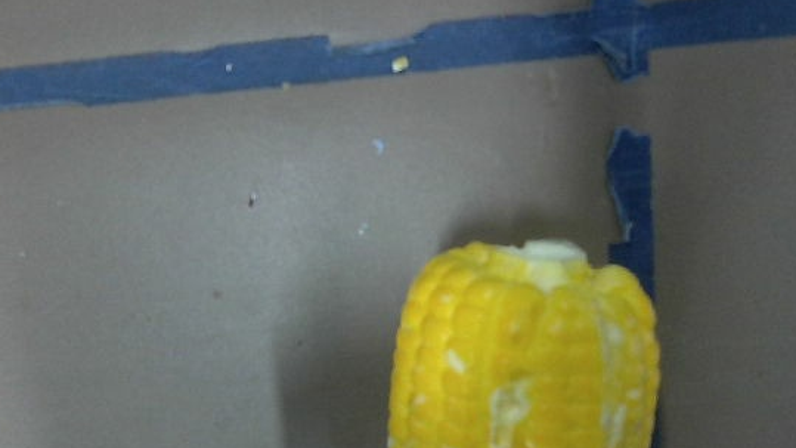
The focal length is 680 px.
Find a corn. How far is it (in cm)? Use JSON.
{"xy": [522, 398], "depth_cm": 12.6}
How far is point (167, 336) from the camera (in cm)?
17.7
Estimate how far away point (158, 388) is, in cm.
18.0
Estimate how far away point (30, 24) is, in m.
0.16
